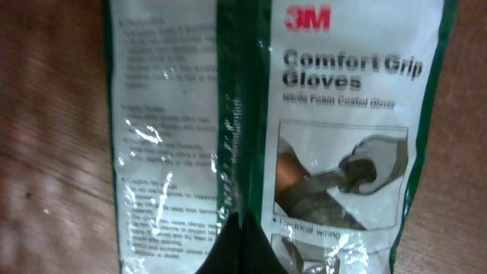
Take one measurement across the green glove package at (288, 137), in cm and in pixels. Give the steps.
Physical size ≈ 13.4 cm
Edges: (112, 137), (427, 137)
Size in the image = 427 - 112 = 315 px
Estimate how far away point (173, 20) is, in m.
0.096
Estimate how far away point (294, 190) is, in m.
0.095
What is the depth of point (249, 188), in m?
0.100
